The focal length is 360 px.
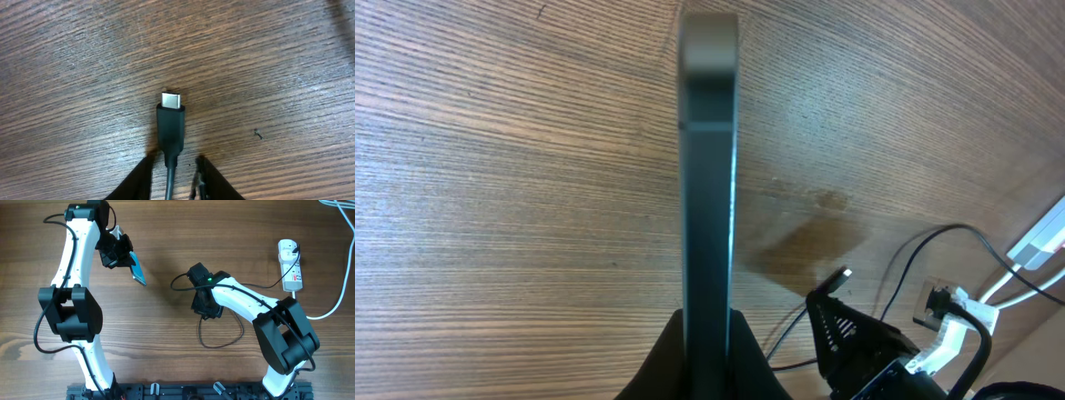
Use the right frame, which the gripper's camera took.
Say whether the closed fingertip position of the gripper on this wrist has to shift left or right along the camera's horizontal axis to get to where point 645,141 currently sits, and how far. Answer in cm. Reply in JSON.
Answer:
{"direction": "left", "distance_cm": 3.7}

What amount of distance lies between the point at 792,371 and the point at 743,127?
35.1cm

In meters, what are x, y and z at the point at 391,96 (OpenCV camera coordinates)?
(-0.138, -0.046, 0.154)

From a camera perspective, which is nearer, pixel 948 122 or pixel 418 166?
pixel 418 166

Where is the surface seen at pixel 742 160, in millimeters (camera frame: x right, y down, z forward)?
(20, -27, 238)

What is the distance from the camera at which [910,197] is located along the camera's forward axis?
328 millimetres

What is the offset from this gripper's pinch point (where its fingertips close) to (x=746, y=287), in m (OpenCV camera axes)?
(0.032, 0.043, 0.223)

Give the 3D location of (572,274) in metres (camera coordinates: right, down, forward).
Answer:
(-0.093, 0.049, 0.242)

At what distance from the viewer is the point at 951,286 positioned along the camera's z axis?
278 mm

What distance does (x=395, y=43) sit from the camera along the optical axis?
145mm

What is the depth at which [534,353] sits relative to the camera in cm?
27.2

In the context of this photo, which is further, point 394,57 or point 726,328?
point 394,57

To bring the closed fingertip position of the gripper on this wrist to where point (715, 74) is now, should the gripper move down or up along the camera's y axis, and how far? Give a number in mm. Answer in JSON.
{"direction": "up", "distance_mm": 51}

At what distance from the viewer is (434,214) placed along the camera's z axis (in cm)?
18.8

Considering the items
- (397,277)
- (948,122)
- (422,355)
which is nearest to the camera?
(397,277)

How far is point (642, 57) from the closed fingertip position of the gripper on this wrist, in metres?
0.141

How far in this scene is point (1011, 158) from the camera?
0.351 meters

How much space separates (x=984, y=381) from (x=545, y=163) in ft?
3.413

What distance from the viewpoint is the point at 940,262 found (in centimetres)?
42.4

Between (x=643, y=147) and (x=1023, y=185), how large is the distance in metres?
0.423

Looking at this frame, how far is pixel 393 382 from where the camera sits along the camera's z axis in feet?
0.792

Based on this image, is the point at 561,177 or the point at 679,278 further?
the point at 679,278

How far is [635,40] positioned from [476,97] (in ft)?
0.259

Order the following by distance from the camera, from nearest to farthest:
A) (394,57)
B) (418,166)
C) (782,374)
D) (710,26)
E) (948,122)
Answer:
(710,26), (394,57), (418,166), (948,122), (782,374)

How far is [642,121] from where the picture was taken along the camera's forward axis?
20.0cm

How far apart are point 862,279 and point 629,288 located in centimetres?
24.9

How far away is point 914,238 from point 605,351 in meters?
0.320
